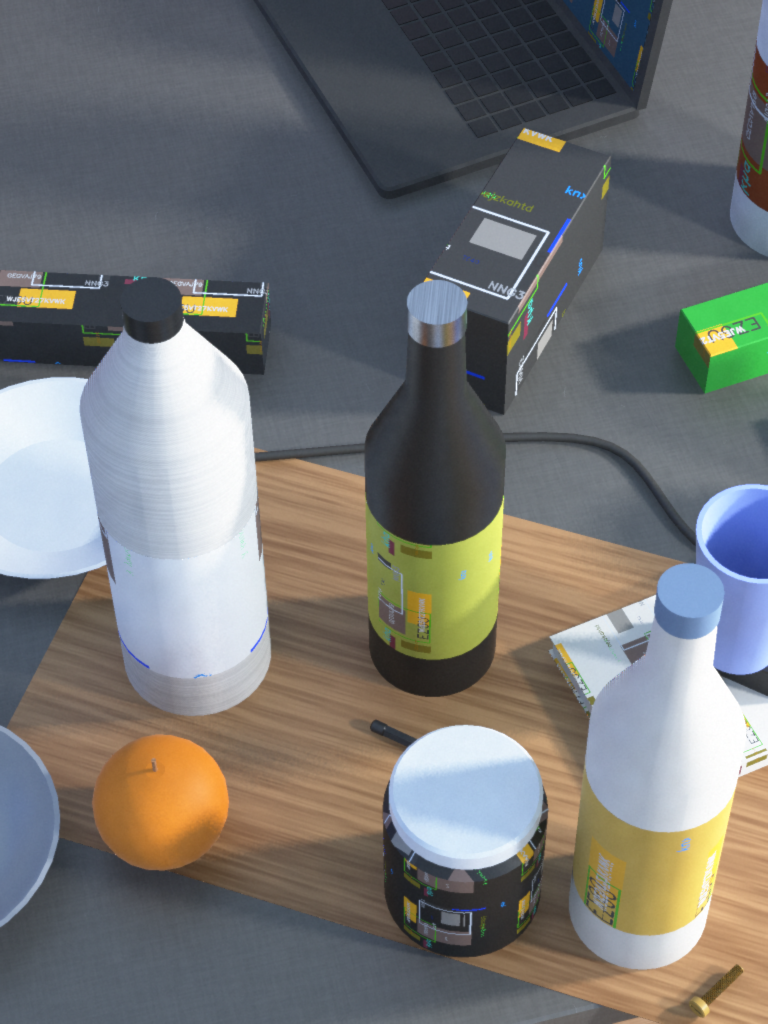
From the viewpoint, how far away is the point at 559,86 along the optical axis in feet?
5.403

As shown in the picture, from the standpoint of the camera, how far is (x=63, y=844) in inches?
50.70

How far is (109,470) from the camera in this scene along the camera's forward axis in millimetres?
1170

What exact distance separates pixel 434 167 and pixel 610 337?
0.189m

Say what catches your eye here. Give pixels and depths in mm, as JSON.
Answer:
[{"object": "jar", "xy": [464, 841], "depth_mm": 1160}, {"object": "bolt", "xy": [714, 992], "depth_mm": 1220}]

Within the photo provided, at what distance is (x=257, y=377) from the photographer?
1498 millimetres

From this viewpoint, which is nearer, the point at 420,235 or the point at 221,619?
the point at 221,619

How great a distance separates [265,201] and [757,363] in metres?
0.366

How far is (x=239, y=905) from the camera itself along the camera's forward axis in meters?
1.263

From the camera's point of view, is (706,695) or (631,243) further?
(631,243)

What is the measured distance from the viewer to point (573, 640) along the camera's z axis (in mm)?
1349

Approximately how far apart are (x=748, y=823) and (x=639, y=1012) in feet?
0.441

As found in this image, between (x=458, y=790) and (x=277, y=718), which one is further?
(x=277, y=718)

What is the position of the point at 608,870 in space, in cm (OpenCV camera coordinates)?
(11.5, 18.3, 116.7)

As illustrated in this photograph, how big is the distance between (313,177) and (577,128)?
0.628ft

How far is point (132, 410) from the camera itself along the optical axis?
114.3cm

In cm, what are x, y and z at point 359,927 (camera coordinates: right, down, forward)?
(-1.3, 22.8, 125.4)

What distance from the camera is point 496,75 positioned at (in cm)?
165.5
